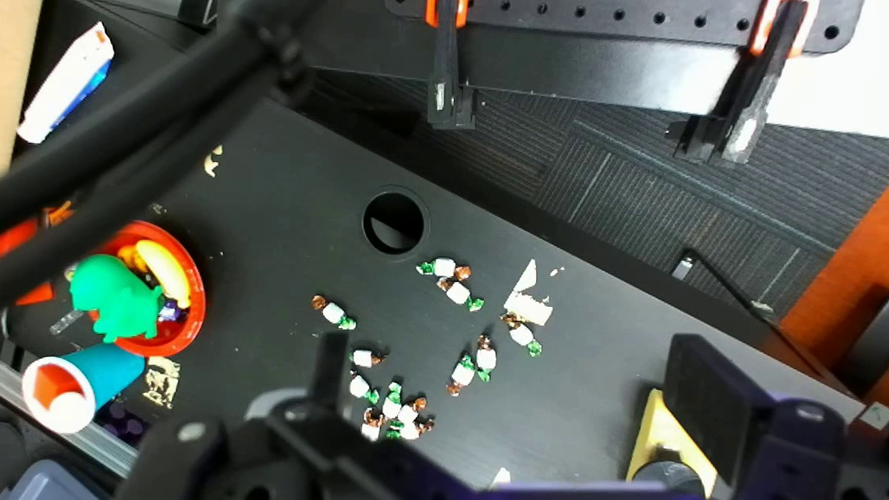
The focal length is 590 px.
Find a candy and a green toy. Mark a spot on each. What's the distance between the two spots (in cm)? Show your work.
Candy: at (326, 306), depth ≈ 72.1 cm
Green toy: at (109, 290), depth ≈ 66.9 cm
Gap across the image ≈ 24.1 cm
Depth gap = 72.1 - 66.9 = 5.2 cm
Total distance = sqrt(gap across the image^2 + depth gap^2) = sqrt(24.1^2 + 5.2^2) = 24.7 cm
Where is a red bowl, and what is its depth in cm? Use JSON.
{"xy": [177, 332], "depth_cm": 73.5}
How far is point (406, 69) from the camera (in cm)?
58.7
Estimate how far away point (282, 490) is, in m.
0.115
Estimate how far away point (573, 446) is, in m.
0.700
